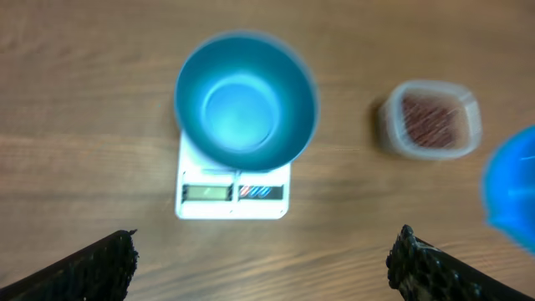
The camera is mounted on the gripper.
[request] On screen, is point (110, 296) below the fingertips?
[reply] yes
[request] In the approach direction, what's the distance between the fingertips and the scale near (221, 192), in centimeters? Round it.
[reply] 23
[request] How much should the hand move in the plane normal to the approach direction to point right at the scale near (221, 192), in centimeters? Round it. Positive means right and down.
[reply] (-6, 14)
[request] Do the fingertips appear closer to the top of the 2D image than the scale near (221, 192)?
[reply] no
